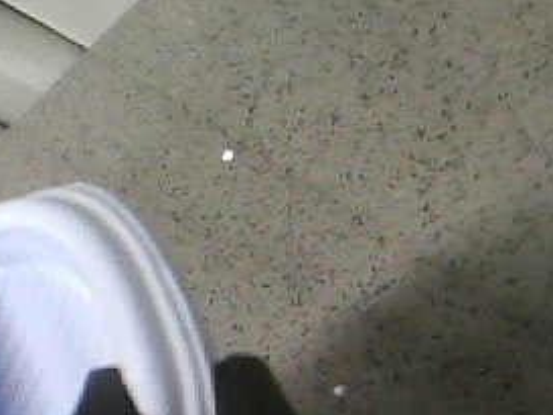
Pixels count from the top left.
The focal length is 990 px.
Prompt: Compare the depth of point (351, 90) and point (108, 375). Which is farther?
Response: point (351, 90)

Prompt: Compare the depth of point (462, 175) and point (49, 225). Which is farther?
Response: point (462, 175)

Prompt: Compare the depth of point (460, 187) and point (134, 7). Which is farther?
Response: point (134, 7)

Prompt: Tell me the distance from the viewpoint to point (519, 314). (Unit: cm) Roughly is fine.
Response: around 27 centimetres

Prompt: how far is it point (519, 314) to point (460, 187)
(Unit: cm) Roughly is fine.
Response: around 5 centimetres

